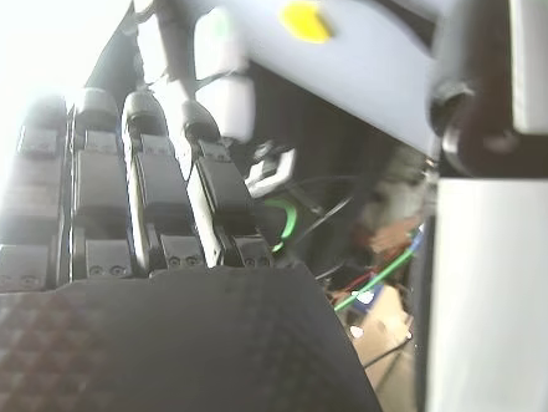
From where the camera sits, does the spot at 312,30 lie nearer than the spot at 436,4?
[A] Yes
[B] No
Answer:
B
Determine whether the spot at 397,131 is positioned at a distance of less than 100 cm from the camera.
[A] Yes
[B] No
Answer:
A
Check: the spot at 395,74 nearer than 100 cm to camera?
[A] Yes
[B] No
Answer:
A
